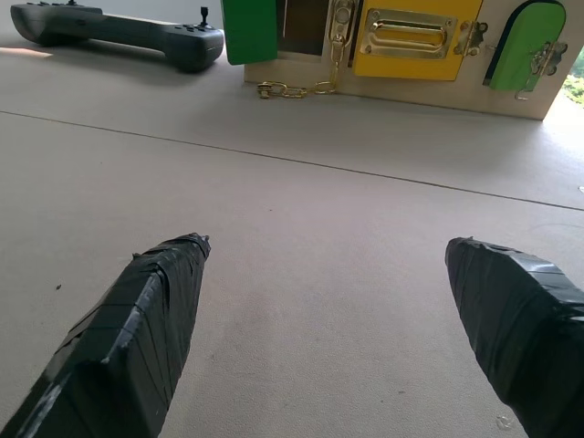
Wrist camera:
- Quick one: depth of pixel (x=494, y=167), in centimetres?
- approx. 25.2 centimetres
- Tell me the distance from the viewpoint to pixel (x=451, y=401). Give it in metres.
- approx. 0.112 metres
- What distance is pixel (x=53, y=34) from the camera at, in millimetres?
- approx. 367 millimetres
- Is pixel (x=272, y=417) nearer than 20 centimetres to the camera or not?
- yep
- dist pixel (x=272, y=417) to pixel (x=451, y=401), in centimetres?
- approx. 5.6 centimetres
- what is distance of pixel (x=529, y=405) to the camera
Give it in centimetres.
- approx. 6.7 centimetres
